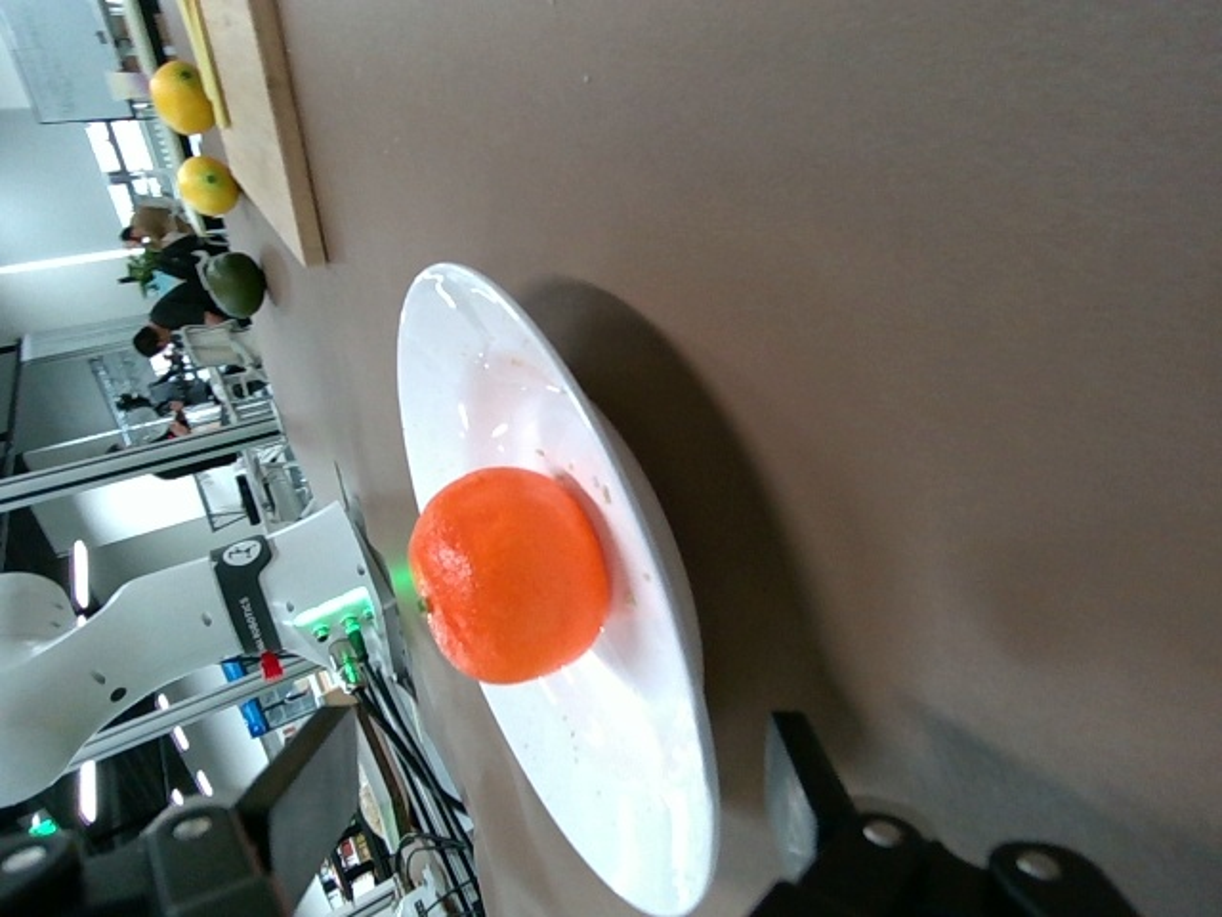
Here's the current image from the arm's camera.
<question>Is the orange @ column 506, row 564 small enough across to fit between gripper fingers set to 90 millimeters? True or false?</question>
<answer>True.</answer>
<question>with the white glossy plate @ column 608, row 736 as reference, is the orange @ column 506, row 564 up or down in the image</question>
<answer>Up.</answer>
